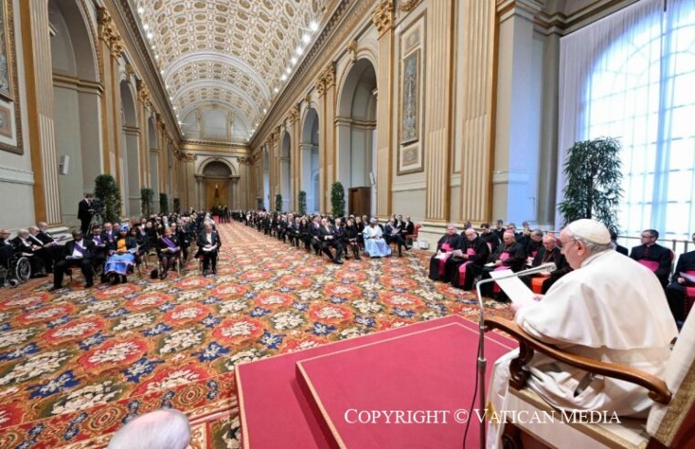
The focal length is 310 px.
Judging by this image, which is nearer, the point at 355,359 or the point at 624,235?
the point at 355,359

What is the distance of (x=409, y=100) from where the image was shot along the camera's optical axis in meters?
9.47

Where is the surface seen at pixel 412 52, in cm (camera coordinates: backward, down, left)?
(-919, -517, -195)

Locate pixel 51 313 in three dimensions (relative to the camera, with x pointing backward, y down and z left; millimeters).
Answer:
(-3857, 1123, 3733)

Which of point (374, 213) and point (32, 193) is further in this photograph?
point (374, 213)

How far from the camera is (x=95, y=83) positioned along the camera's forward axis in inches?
363

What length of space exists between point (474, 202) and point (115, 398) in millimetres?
7254

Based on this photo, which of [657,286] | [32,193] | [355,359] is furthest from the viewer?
[32,193]

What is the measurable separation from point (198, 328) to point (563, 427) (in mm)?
3302

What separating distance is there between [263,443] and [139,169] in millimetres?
16000

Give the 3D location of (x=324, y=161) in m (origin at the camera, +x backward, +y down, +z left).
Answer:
(-15.60, -3.19, 1.17)

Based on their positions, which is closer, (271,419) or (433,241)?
(271,419)

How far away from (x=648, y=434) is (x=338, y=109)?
47.1 feet

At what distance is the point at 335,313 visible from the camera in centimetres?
376

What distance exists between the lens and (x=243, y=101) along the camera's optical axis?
3034cm

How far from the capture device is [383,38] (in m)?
10.3

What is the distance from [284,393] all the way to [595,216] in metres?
6.43

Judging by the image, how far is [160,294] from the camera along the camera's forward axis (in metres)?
4.67

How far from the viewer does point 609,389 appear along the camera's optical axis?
1.20 meters

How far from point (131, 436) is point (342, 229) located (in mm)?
7663

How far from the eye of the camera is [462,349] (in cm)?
261

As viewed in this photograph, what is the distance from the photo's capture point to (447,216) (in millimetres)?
8227

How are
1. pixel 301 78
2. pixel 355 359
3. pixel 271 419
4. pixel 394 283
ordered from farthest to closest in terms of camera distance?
1. pixel 301 78
2. pixel 394 283
3. pixel 355 359
4. pixel 271 419
